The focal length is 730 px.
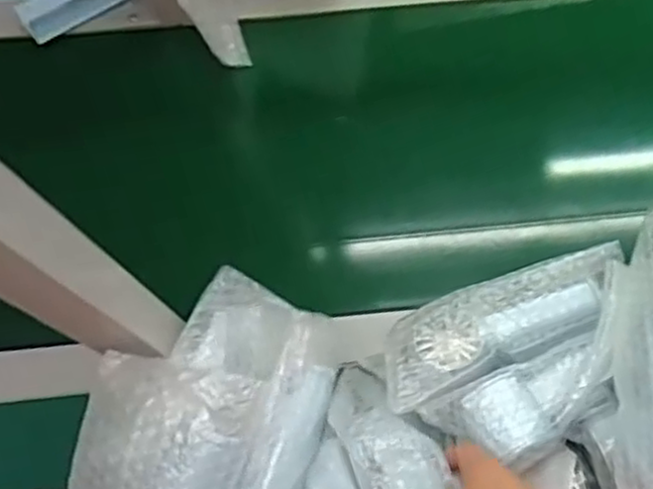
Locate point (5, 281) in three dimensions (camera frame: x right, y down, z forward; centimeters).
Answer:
(-15.8, 2.1, 40.7)

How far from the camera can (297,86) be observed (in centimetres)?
83.4

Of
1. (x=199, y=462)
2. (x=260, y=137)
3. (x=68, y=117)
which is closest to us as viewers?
(x=199, y=462)

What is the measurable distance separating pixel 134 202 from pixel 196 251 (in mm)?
90

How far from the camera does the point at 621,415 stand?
0.440m

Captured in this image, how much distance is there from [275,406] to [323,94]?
442 mm

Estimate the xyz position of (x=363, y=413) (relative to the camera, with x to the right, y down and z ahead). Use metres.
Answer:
(0.026, 0.117, 0.499)

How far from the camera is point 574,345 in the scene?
1.660 ft

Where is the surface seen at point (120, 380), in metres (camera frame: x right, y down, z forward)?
(-0.129, 0.089, 0.498)

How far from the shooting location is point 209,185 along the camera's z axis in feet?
2.934

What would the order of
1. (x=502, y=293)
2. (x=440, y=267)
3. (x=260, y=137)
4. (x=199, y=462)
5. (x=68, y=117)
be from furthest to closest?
(x=260, y=137), (x=68, y=117), (x=440, y=267), (x=502, y=293), (x=199, y=462)

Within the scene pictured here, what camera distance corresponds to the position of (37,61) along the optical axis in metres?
0.750

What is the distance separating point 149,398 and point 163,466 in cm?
4.3

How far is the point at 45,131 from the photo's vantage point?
76.1cm

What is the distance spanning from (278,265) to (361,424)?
0.452 m

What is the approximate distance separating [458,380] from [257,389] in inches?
5.34

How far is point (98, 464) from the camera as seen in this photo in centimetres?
47.7

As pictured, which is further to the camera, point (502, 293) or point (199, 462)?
point (502, 293)

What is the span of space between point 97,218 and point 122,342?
335 mm

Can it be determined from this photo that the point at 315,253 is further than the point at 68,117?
Yes

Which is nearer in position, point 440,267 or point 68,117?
point 440,267

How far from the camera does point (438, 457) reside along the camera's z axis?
482mm

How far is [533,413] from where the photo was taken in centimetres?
48.9
